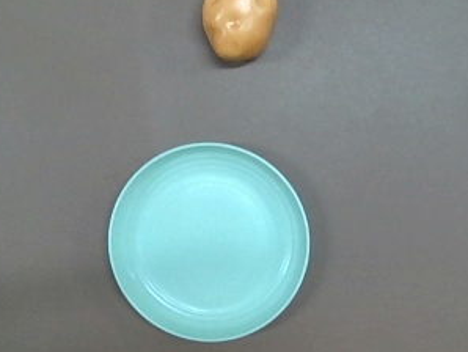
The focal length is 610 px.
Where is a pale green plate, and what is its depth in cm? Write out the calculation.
Pixel: (211, 242)
Edges: (109, 242), (310, 242)
Apparent size = 310 − 109 = 201 px
Physical size ≈ 19.7 cm
Depth = focal length × physical size ÷ apparent size = 610 × 19.7 ÷ 201 = 59.8 cm
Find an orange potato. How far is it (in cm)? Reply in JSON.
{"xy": [241, 8], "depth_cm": 52.9}
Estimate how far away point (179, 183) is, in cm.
59.8
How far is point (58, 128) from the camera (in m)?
0.595
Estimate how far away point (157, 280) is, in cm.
61.6
